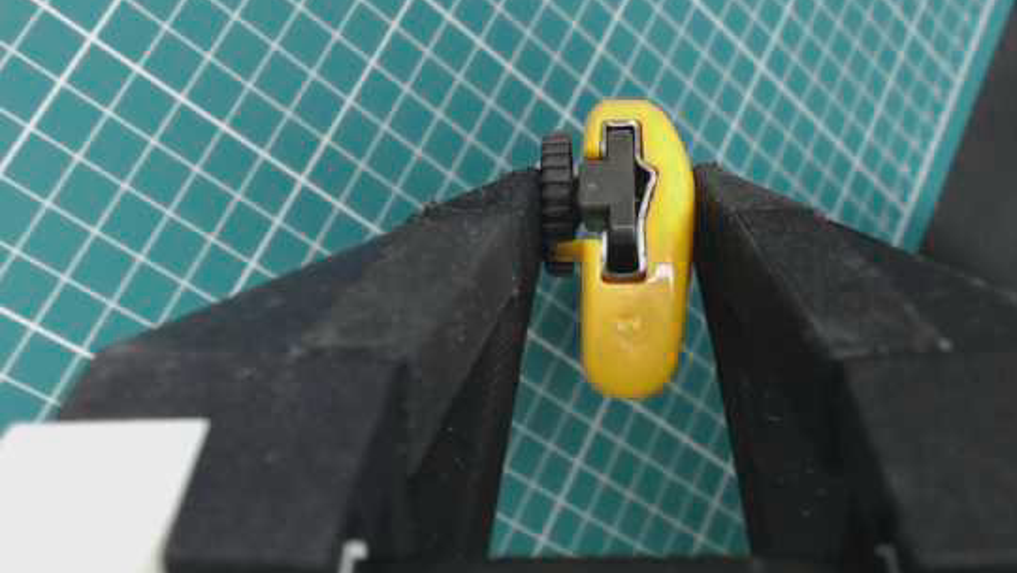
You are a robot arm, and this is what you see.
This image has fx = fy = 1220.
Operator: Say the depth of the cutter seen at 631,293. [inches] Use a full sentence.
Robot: From the viewpoint of this photo, the cutter seen at 631,293 is 5.4in away.
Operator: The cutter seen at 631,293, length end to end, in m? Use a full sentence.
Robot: The real-world length of the cutter seen at 631,293 comes to approximately 0.036m.
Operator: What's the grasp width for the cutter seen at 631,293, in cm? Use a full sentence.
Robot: To fit around the cutter seen at 631,293, the fingers should spread 1.6cm.
